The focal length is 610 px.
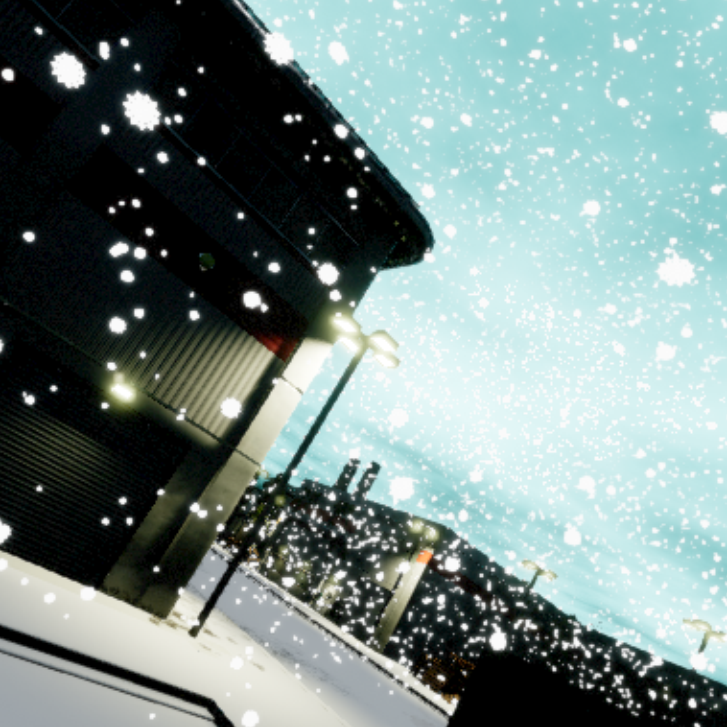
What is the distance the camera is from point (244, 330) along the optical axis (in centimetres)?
1783

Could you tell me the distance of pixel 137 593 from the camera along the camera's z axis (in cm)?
1610

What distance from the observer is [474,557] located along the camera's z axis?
49.4 meters

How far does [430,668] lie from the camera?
3938 centimetres

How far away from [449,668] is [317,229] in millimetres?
32826

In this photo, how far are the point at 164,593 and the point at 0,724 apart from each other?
9.37m

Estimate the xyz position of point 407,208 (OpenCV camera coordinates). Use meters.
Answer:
(1.38, -4.66, 19.36)

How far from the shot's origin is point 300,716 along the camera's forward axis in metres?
13.8

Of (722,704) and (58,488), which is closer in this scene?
(58,488)

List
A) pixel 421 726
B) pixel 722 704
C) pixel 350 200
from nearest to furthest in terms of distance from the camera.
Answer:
pixel 350 200
pixel 421 726
pixel 722 704

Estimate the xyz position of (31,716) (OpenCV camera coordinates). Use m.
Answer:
(-4.33, 4.62, 7.74)

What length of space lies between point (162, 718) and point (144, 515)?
6.99 m

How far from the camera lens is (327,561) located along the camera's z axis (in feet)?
181

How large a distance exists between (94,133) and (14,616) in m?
11.0

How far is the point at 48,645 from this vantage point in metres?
9.97

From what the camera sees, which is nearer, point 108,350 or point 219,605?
point 108,350

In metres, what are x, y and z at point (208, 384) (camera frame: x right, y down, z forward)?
(-4.28, 0.66, 17.21)

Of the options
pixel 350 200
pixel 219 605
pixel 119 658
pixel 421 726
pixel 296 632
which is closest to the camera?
pixel 119 658

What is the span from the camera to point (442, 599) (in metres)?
7.98

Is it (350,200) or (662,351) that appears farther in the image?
(350,200)

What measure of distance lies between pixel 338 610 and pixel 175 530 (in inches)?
1485

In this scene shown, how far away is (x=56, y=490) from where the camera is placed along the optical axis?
15387 millimetres

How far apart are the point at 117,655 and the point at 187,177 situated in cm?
1177
